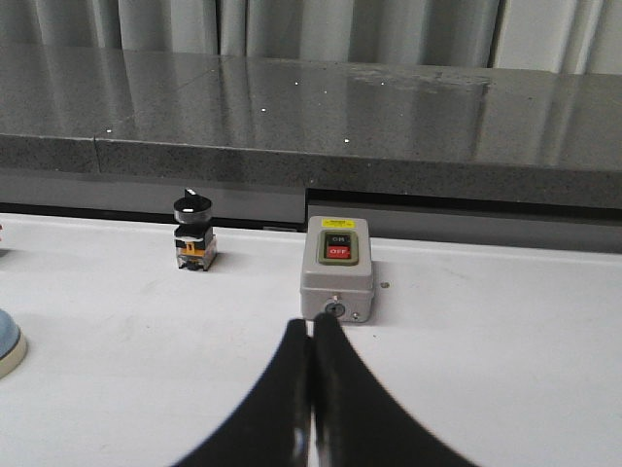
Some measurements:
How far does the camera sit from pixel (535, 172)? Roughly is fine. Approximately 47 centimeters.
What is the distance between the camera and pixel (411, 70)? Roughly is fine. 96 centimeters, roughly.
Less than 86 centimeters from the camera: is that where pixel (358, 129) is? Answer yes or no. Yes
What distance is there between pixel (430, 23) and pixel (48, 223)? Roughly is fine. About 85 centimeters.
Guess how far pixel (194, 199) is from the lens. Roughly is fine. About 44 centimeters from the camera.
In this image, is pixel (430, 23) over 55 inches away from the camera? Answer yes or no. No
